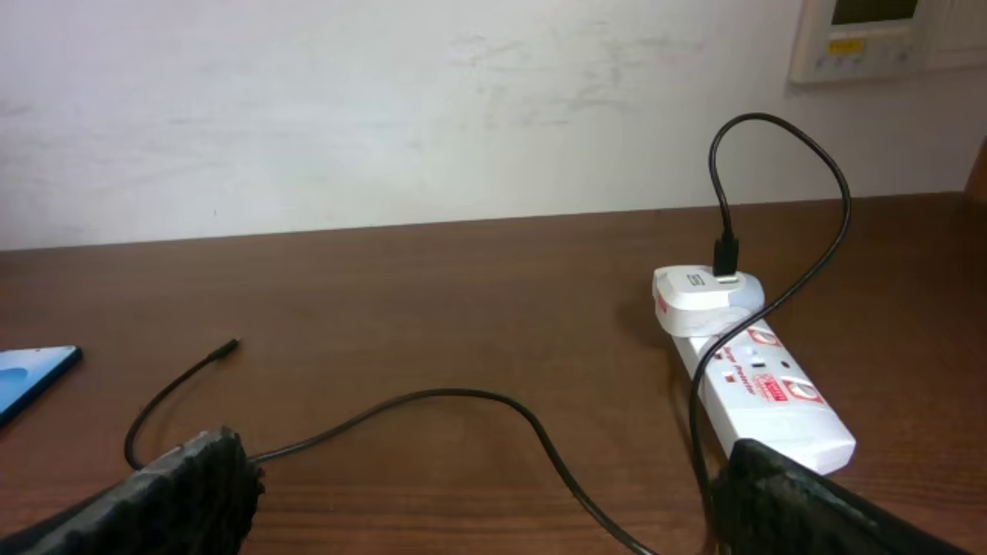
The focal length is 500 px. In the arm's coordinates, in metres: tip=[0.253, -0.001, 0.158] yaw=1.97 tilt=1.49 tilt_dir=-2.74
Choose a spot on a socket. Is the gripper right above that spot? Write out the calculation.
Socket: pixel (764, 378)
Going straight down, the gripper lands: below the picture
Gap right in the picture ≈ 0.161 m
Gap up in the picture ≈ 0.178 m
Picture right, in the arm's axes = (cos(yaw), sin(yaw)) = (cos(1.97), sin(1.97)) = (-0.389, 0.921)
Picture up, in the arm's axes = (-sin(yaw), cos(yaw)) = (-0.921, -0.389)
Move = gap right × picture right + gap up × picture up = 0.161 × (-0.389, 0.921) + 0.178 × (-0.921, -0.389) = (-0.227, 0.079) m
Target = tip + move = (0.253, -0.001) + (-0.227, 0.079) = (0.026, 0.078) m
Distance to move = √((-0.227)² + 0.079²) = 0.240 m
Lined up (within 0.02 m)? 0.240 ≥ 0.02, so no
